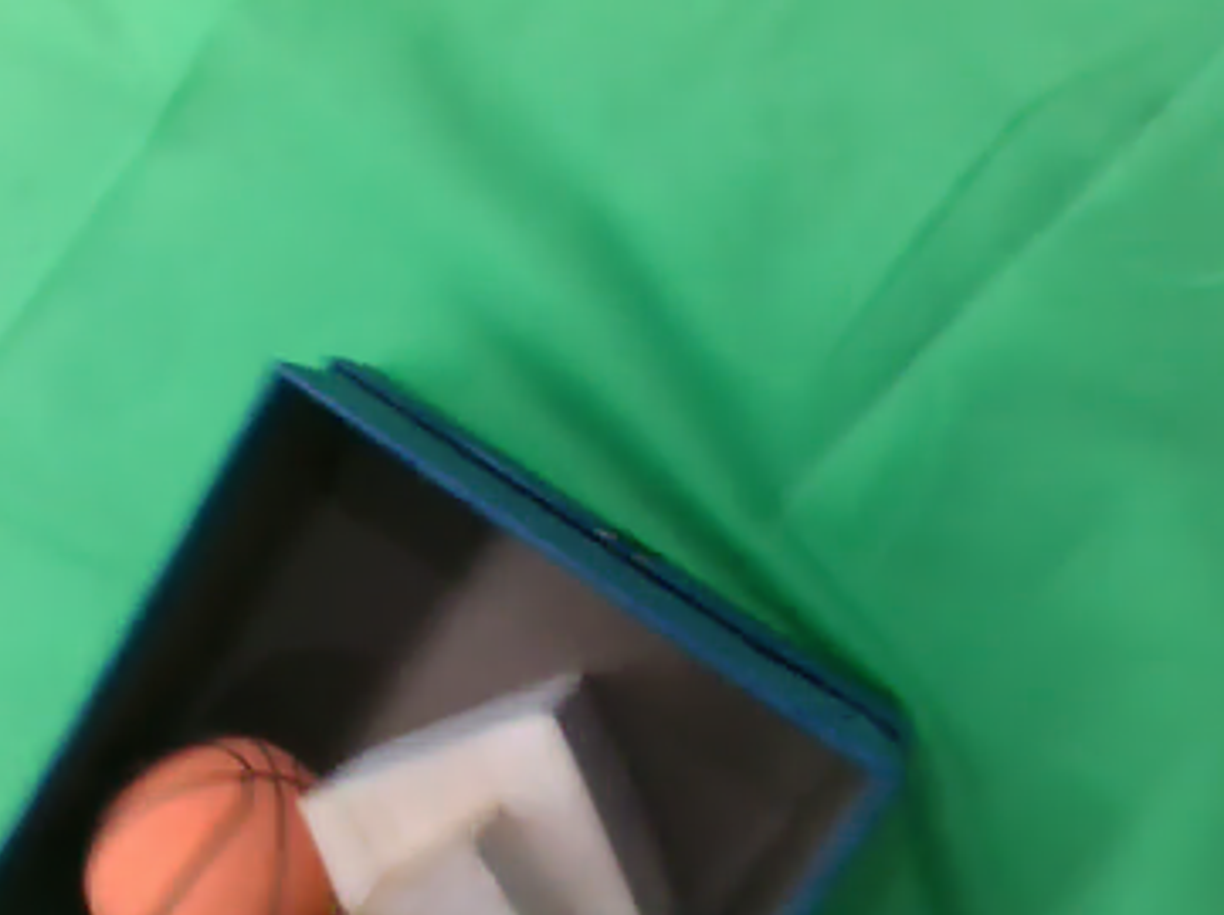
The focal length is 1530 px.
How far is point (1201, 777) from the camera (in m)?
0.35
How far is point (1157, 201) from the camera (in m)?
0.34
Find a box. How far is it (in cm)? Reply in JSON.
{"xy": [391, 581], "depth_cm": 37.7}
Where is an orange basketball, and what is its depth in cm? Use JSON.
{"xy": [211, 899], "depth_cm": 32.9}
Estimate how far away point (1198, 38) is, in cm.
33.9
